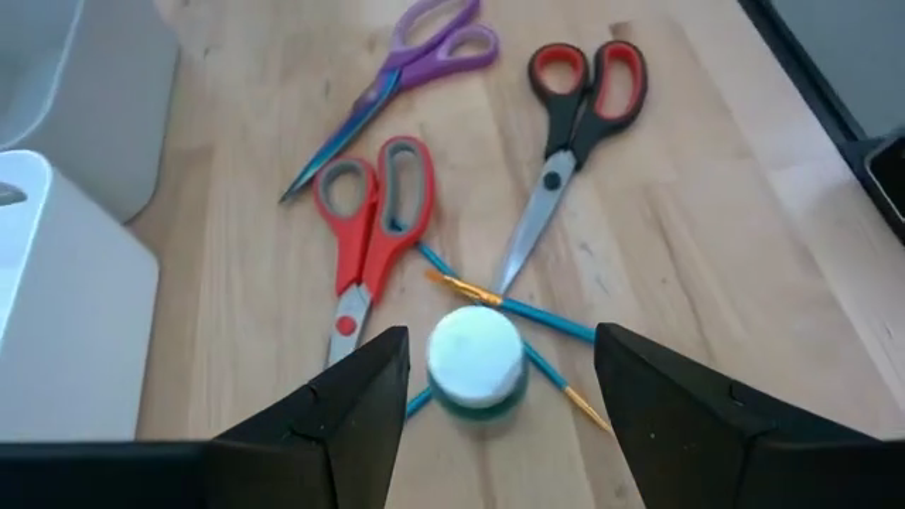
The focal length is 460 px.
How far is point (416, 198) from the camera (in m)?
0.27
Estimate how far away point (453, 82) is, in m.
0.31
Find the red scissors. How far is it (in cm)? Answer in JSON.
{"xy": [375, 239], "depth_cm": 24.9}
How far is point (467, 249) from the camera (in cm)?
25.2
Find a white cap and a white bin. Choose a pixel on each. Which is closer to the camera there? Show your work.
White cap: at (475, 351), depth ≈ 12.8 cm
White bin: at (89, 50), depth ≈ 24.8 cm
Comparison: 12.8 < 24.8
Answer: white cap
